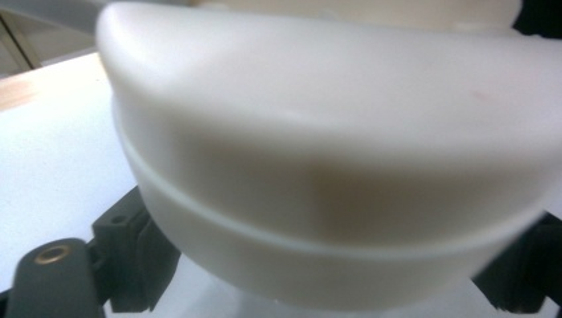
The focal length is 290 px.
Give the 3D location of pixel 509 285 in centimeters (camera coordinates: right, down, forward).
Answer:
(5.5, 3.1, 6.9)

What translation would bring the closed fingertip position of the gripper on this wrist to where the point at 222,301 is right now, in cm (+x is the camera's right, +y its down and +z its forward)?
(-3.5, 5.3, 0.9)

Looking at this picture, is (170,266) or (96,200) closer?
(170,266)

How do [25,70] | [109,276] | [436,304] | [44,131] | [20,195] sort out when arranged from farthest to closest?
[25,70] → [44,131] → [20,195] → [436,304] → [109,276]

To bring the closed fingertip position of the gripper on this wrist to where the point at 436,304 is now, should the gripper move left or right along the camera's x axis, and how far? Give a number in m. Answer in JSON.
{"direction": "right", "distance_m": 0.054}

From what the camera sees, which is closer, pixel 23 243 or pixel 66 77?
pixel 23 243

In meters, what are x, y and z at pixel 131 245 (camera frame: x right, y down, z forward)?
(-0.033, 0.019, 0.064)

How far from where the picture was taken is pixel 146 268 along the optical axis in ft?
0.222

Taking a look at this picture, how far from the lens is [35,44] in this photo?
1035 millimetres

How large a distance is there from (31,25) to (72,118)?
3.834ft

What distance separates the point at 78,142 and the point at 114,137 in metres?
0.021

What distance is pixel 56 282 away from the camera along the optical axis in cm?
5.2

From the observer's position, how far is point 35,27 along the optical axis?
1.012 m

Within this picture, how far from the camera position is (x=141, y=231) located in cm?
6.6

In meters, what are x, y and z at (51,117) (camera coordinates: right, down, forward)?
(-0.163, -0.030, 0.202)

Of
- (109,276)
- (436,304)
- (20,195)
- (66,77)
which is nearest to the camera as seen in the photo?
(109,276)

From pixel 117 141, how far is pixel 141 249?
147 mm

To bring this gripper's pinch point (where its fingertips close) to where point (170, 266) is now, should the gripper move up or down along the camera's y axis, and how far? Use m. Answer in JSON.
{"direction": "down", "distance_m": 0.022}

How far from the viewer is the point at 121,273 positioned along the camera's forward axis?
65 millimetres

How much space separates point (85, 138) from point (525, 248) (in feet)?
0.738

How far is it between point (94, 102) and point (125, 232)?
19.6 cm

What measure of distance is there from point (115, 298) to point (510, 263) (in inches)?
3.72

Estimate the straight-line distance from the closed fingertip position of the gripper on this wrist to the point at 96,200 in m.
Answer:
0.118

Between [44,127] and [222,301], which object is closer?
[222,301]

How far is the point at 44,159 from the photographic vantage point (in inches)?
6.83

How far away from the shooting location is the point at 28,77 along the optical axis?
0.275 m

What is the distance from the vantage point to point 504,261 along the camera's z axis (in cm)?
7.0
